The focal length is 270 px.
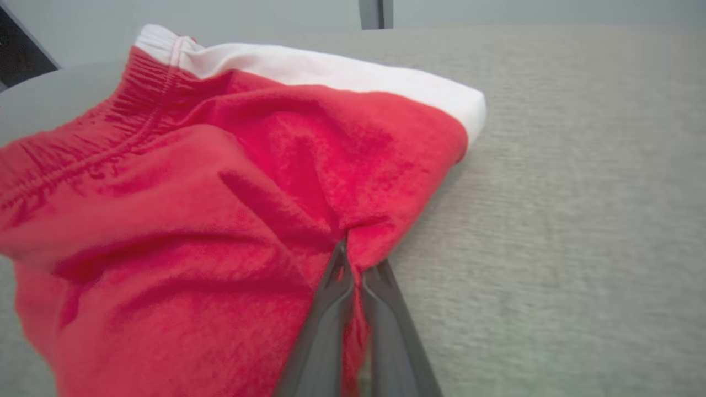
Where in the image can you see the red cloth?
(220, 193)

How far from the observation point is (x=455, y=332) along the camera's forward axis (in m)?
0.085

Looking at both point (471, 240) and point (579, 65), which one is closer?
point (471, 240)

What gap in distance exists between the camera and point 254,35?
1.994ft

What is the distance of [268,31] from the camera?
593 mm

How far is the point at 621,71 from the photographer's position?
15.8cm

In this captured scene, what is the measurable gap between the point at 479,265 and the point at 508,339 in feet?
0.082

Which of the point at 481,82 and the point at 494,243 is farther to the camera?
the point at 481,82

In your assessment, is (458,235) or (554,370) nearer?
(554,370)

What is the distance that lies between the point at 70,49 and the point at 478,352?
1.215m

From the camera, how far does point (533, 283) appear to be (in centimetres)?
9.0

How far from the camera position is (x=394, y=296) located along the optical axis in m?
0.074

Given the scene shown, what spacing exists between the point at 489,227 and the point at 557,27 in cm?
22.1

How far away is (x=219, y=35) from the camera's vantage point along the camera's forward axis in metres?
0.628

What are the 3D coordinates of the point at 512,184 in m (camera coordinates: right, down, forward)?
(0.068, -0.015, 0.114)

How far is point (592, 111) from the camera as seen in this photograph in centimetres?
13.7

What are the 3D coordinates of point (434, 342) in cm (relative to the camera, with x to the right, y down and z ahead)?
(2.6, 3.8, 8.5)

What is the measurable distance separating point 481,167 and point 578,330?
0.237ft
